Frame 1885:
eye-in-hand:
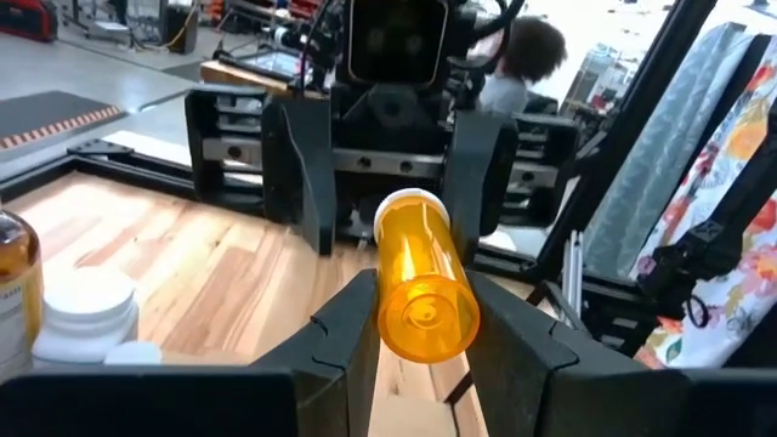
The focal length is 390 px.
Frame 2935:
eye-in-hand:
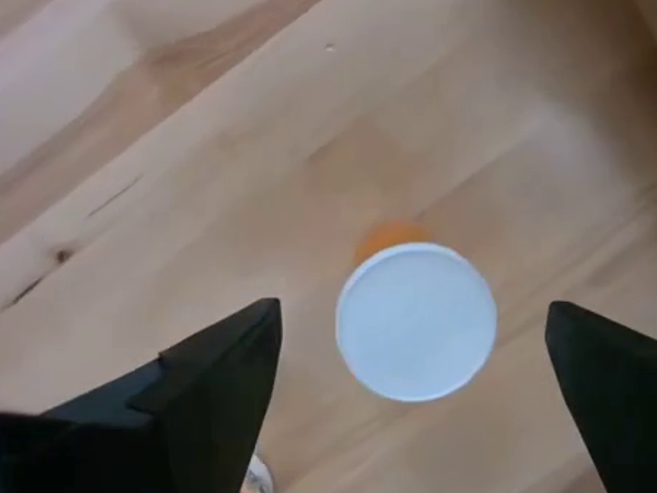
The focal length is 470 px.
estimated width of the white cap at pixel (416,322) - 4 cm
